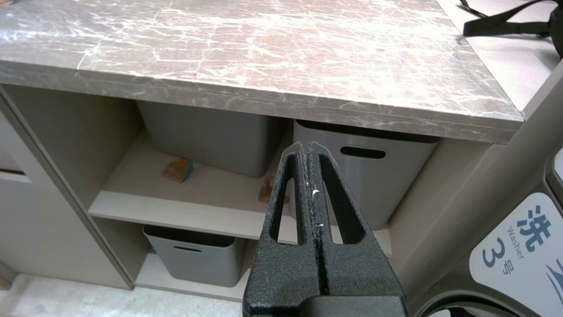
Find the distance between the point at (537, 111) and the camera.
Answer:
approximately 33.8 centimetres
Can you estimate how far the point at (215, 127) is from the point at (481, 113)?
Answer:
approximately 52.0 centimetres
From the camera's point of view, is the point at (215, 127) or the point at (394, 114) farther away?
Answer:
the point at (215, 127)
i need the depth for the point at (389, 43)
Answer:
approximately 47.2 centimetres
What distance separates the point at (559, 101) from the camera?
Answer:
approximately 32.4 centimetres
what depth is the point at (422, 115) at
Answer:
approximately 35.6 centimetres
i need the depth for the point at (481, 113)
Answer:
approximately 35.2 centimetres
